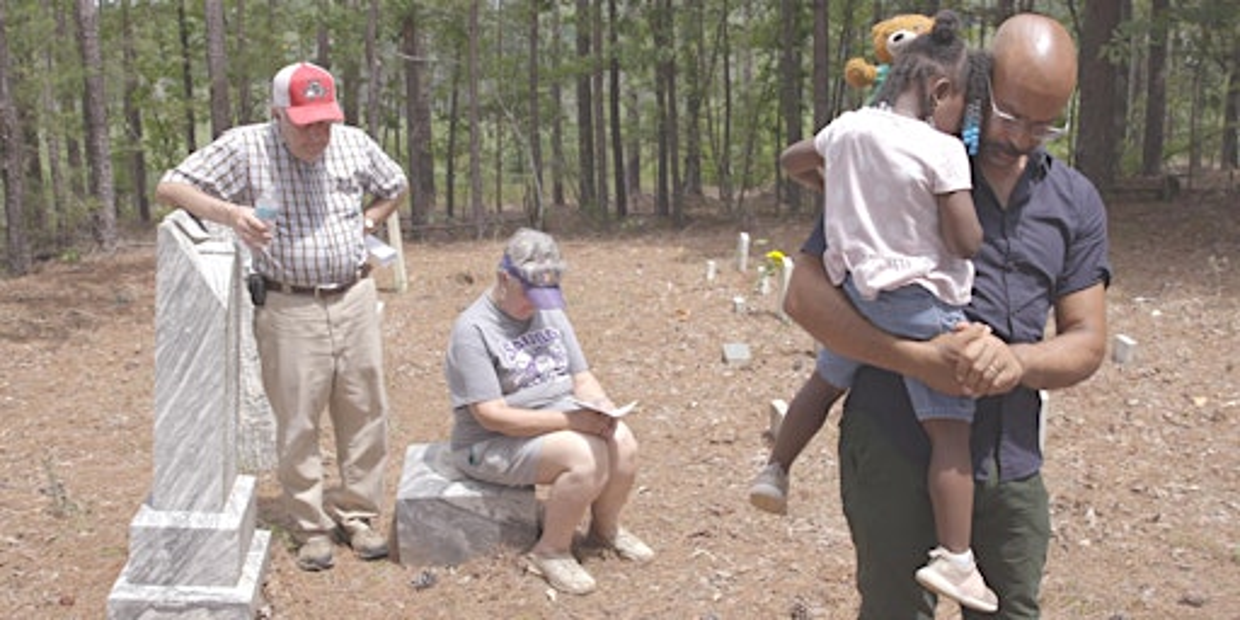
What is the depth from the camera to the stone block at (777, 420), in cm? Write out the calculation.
Edge pixels: (776, 398), (775, 435)
True size across the line of sight ≈ 22.0 cm
Size in pixels = √((776 - 775)² + (435 - 398)²) = 37 px
Focal length ≈ 1100 px
Depth = focal length × true size / size in pixels = 1100 × 22.0 / 37 = 654.1 cm
